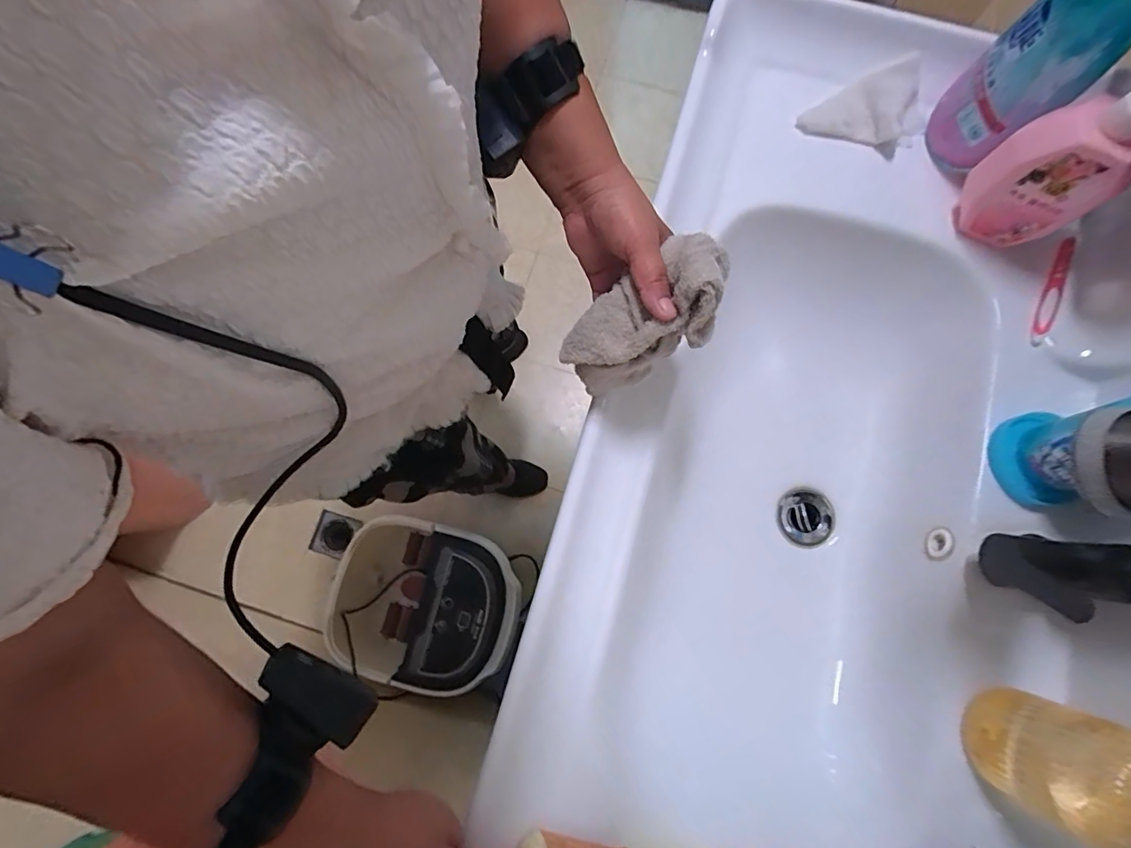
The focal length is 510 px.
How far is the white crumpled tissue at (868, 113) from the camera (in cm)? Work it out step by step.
Opposite edges: (798, 130), (919, 55)
Actual size: about 14.8 cm
Apparent size = sqrt((919 - 798)^2 + (130 - 55)^2) = 142 px
Distance from the camera = focal length * actual size / apparent size = 510 * 14.8 / 142 = 53.2 cm
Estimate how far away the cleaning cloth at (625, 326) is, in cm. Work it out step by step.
Opposite edges: (580, 380), (728, 256)
Actual size: about 14.5 cm
Apparent size = sqrt((728 - 580)^2 + (380 - 256)^2) = 193 px
Distance from the camera = focal length * actual size / apparent size = 510 * 14.5 / 193 = 38.3 cm
